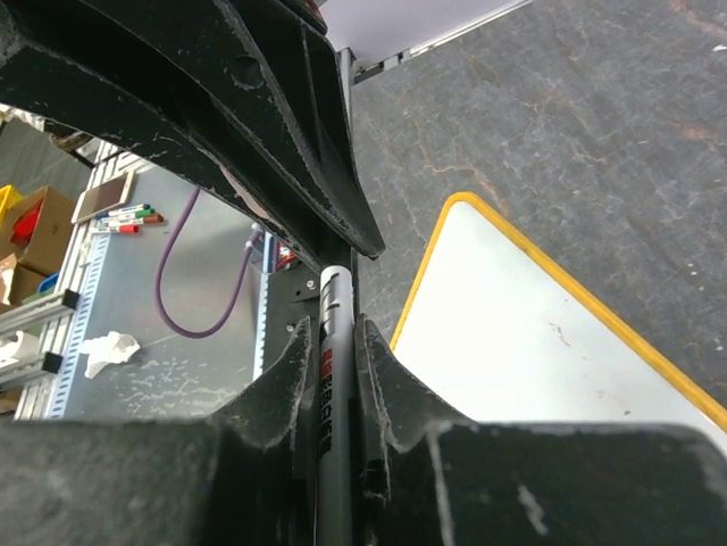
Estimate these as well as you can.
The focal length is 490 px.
Assess if pixel (136, 287) is at a larger distance from the camera than pixel (351, 197). (yes/no)
Yes
Assess if pixel (554, 396) is at a larger distance from the camera than pixel (637, 406). (yes/no)
Yes
Assess if pixel (726, 150) is at a larger distance from the camera than pixel (327, 388). (yes/no)
Yes
What's the camera depth reading for pixel (705, 34)?
Approx. 47.2 cm
how far is it pixel (726, 150) to pixel (327, 388)
Approx. 44.9 cm
How far is it from pixel (637, 406) over to pixel (136, 287)?
Approx. 67.5 cm
